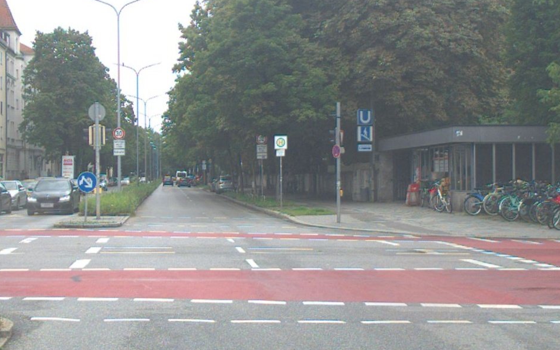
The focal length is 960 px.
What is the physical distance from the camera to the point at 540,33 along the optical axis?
3981 cm

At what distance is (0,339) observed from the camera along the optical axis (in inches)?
336

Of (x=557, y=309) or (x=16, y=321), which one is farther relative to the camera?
(x=557, y=309)

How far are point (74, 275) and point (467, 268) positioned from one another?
646 centimetres

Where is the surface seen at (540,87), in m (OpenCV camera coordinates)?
(10.46, -3.38, 39.70)

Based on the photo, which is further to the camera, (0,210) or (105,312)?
(0,210)

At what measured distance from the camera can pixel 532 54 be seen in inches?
1580

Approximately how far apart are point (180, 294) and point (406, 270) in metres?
4.78

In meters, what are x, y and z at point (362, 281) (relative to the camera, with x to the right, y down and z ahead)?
(1.20, 1.49, 14.17)

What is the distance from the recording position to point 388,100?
4684cm

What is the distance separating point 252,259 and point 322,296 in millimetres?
5497

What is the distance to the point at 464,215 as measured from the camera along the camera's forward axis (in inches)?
1353

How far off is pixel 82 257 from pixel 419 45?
101 ft

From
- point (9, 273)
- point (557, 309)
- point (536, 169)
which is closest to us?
point (557, 309)

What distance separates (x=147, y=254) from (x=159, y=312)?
7996 millimetres

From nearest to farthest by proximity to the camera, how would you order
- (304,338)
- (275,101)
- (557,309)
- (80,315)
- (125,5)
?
(304,338), (80,315), (557,309), (125,5), (275,101)

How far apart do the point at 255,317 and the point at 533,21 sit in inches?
1237

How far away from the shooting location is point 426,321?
1060 centimetres

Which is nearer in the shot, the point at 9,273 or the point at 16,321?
the point at 16,321

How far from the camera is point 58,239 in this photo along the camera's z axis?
74.1 feet

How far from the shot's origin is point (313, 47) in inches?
1949

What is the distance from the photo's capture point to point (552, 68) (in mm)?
33127

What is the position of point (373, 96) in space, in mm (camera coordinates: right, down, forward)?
(4564, -3678, 47929)
